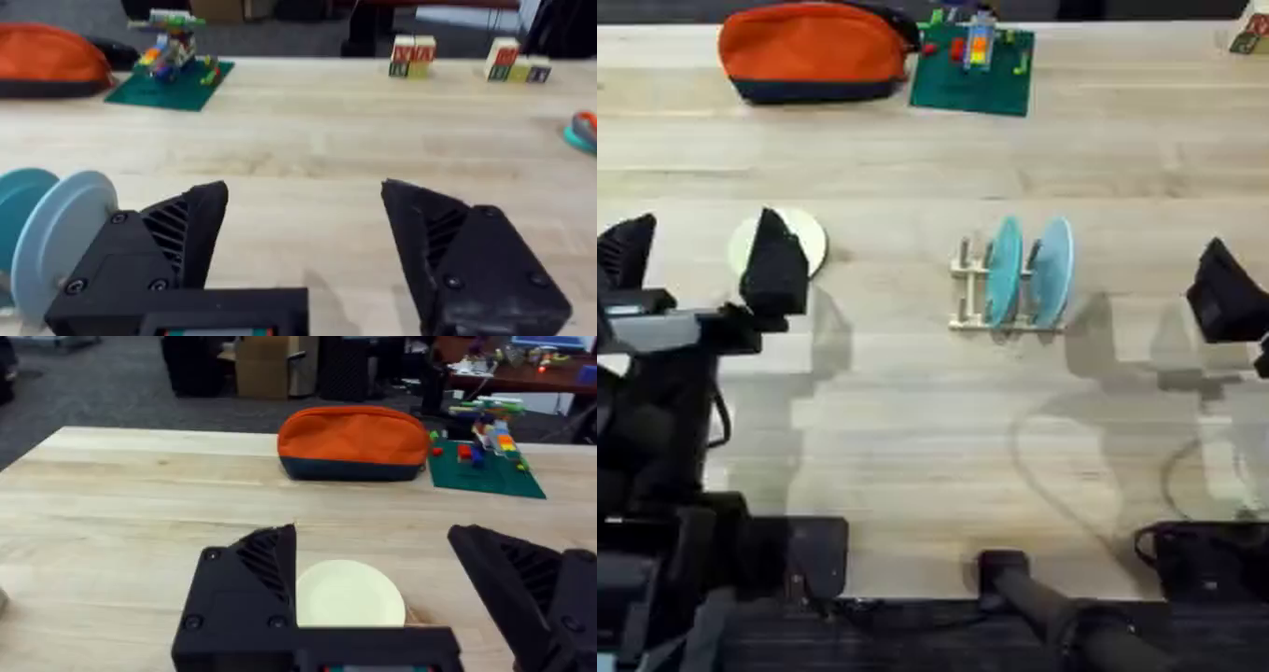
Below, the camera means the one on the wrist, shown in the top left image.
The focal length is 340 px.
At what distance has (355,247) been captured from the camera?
32.9 cm

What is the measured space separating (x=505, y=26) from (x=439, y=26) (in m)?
0.452

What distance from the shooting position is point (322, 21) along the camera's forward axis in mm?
3017

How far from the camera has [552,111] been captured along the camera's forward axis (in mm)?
489

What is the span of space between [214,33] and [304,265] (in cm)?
294.1

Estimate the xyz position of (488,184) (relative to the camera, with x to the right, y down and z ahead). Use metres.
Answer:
(0.211, 0.025, 0.385)

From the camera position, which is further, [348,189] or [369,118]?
[369,118]

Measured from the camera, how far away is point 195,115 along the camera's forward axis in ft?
1.649

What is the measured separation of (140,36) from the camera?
2.883m

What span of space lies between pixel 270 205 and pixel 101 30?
11.126ft

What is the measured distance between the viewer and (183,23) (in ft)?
1.711

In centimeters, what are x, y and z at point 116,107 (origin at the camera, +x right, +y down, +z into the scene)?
(-28.7, -8.7, 52.5)

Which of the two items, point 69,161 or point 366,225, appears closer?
point 366,225

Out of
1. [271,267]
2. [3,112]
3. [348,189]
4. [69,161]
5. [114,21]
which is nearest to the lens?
[271,267]

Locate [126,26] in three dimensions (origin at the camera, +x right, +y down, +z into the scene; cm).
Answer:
(-158.2, -122.8, 306.0)

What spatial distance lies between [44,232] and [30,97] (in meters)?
0.440

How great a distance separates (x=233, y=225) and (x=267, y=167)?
0.092m

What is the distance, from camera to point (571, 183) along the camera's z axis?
0.384 metres

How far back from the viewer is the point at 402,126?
1.541 feet

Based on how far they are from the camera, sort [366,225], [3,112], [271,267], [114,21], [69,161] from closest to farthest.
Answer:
1. [271,267]
2. [366,225]
3. [69,161]
4. [3,112]
5. [114,21]

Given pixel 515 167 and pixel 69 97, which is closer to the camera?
pixel 515 167

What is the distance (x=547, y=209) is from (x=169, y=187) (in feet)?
1.351

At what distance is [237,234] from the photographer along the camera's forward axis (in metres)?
0.344
